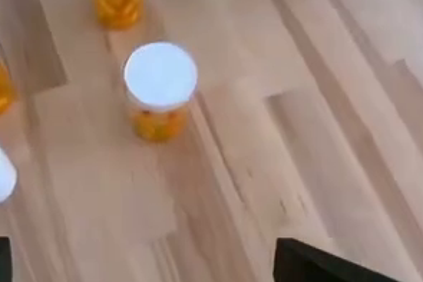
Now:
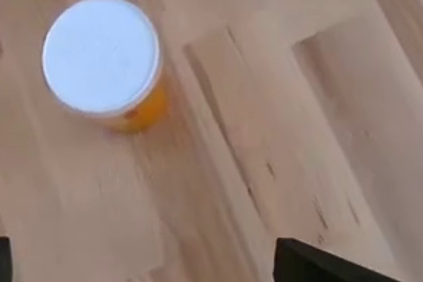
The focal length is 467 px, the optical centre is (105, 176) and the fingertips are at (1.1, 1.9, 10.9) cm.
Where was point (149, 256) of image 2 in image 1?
[166, 225]
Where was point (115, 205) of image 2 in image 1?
[142, 189]
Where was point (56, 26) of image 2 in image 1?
[134, 55]
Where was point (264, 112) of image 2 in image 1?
[246, 137]
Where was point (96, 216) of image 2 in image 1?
[128, 196]
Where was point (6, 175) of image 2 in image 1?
[62, 164]
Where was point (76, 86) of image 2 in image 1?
[147, 89]
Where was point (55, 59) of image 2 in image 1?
[134, 73]
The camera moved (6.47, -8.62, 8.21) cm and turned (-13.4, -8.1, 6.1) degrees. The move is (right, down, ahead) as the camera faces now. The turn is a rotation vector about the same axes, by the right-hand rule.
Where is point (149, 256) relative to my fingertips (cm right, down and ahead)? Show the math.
Match in image 1: (166, 225)
Lens distortion: small
Corrected for the turn = (166, 225) rotated by (13.4, 8.1, -6.1) degrees = (235, 104)
Disparity in y = 104 − 256 = -152 px
Pixels from centre = 104 − 176 = -72 px
Depth = (focal length × move down − pixels from centre × move ahead) ÷ disparity = (467 × (-8.62) − (-72) × 8.21) ÷ (-152) = (-4025.54 − (-591.12)) ÷ (-152) = -3434.42 ÷ (-152) = 22.6 cm
Right of the camera = (x − centre x) × depth ÷ focal length = (149 − 105) × 22.6 ÷ 467 = 2.1 cm
Down from the camera = (y − centre y) × depth ÷ focal length = (256 − 176) × 22.6 ÷ 467 = 3.9 cm
Offset = (right, down, depth) − fingertips = (2.1, 3.9, 22.6) − (1.1, 1.9, 10.9) = (1.0, 2.0, 11.7) cm
Would the fingertips close on that exact spot? no
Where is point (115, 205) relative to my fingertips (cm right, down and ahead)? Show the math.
Match in image 1: (142, 189)
Lens distortion: small
Corrected for the turn = (142, 189) rotated by (13.4, 8.1, -6.1) degrees = (207, 70)
Disparity in y = 70 − 205 = -135 px
Pixels from centre = 70 − 176 = -106 px
Depth = (focal length × move down − pixels from centre × move ahead) ÷ disparity = (467 × (-8.62) − (-106) × 8.21) ÷ (-135) = (-4025.54 − (-870.26)) ÷ (-135) = -3155.28 ÷ (-135) = 23.4 cm
Right of the camera = (x − centre x) × depth ÷ focal length = (115 − 105) × 23.4 ÷ 467 = 0.5 cm
Down from the camera = (y − centre y) × depth ÷ focal length = (205 − 176) × 23.4 ÷ 467 = 1.5 cm
Offset = (right, down, depth) − fingertips = (0.5, 1.5, 23.4) − (1.1, 1.9, 10.9) = (-0.6, -0.4, 12.5) cm
Would the fingertips close on that exact spot? no
